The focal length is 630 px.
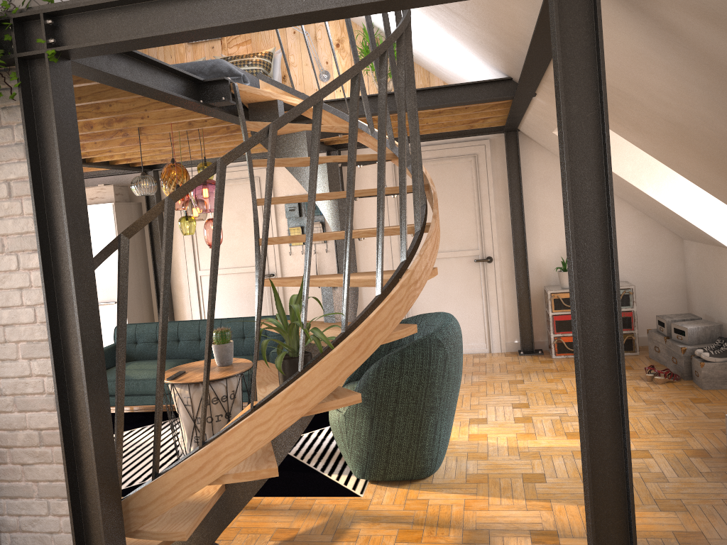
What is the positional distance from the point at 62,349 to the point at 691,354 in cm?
487

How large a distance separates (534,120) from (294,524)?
12.3ft

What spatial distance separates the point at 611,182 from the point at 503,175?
4.84 meters

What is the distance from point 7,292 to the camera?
98.4 inches

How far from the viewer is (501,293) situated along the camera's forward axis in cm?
681

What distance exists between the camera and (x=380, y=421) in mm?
3688

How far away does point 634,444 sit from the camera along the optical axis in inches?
161

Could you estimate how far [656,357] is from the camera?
5944mm

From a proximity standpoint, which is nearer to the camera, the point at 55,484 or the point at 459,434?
the point at 55,484

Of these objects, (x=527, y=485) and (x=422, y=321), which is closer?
(x=527, y=485)

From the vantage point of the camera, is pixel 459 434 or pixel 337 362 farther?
pixel 459 434

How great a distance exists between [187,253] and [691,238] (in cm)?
539

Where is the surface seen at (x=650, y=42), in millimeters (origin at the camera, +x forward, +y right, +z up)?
(2264, 1033, 733)

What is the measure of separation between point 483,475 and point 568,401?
1.53 meters

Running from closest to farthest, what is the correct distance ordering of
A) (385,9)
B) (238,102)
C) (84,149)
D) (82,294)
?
1. (385,9)
2. (82,294)
3. (238,102)
4. (84,149)

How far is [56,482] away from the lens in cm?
253

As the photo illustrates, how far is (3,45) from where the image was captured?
2378 millimetres

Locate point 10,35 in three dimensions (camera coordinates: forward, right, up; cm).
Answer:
(236, -132, 79)

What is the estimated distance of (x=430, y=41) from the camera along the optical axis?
5.02 metres

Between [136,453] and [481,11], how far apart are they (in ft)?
12.9

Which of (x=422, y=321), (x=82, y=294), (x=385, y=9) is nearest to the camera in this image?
(x=385, y=9)

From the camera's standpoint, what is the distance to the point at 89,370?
2378mm

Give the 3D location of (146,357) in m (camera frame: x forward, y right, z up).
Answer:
(6.00, -2.07, -1.06)
